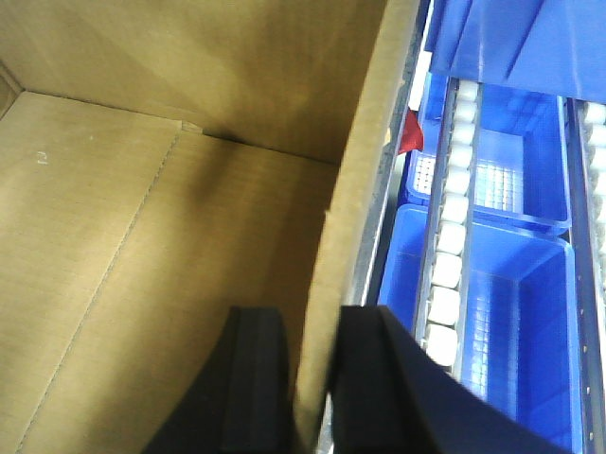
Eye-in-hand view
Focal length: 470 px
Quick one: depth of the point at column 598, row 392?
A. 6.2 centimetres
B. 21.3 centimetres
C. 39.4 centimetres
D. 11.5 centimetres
C. 39.4 centimetres
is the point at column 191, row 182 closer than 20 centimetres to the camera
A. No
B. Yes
A. No
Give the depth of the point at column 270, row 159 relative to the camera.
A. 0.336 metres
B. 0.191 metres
A. 0.336 metres
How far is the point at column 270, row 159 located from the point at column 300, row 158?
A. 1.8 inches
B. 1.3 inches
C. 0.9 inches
C. 0.9 inches
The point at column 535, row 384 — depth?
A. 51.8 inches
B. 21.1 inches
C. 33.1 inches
C. 33.1 inches
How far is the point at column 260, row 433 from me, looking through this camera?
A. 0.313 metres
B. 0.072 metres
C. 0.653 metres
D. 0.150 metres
B. 0.072 metres
